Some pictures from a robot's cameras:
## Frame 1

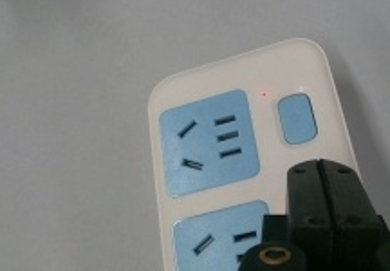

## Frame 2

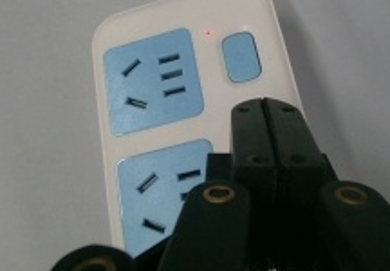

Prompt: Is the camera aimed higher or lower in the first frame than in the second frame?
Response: higher

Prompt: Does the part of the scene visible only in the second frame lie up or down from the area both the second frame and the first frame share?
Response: down

